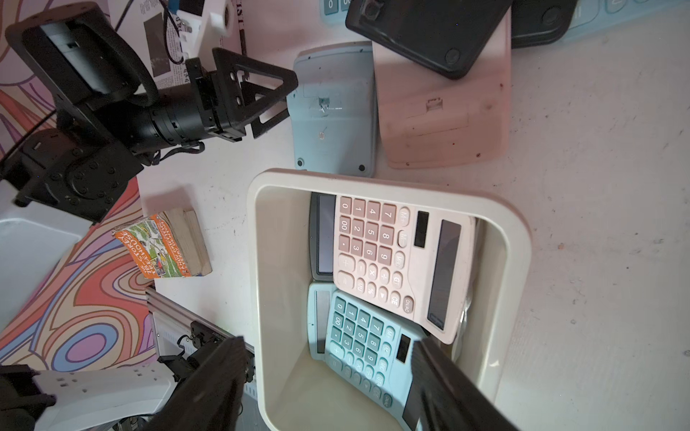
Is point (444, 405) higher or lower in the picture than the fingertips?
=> lower
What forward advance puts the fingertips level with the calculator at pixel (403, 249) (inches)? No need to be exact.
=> 6
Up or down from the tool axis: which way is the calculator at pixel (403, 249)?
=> down
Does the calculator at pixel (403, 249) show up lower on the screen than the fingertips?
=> no
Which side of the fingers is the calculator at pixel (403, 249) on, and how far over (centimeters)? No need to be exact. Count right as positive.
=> +7
